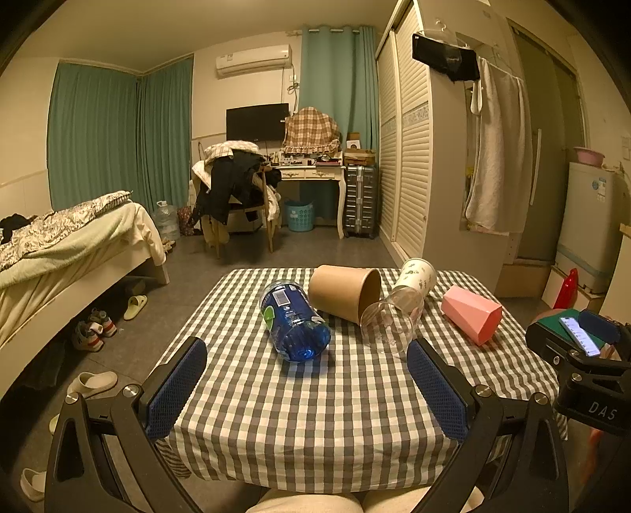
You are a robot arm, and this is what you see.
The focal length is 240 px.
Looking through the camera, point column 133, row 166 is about 8.5 ft away.
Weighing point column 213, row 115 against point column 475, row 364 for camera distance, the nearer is point column 475, row 364.
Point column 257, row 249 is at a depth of 6.9 ft.
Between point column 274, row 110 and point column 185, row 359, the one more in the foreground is point column 185, row 359.
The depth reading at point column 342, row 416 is 0.7 ft.
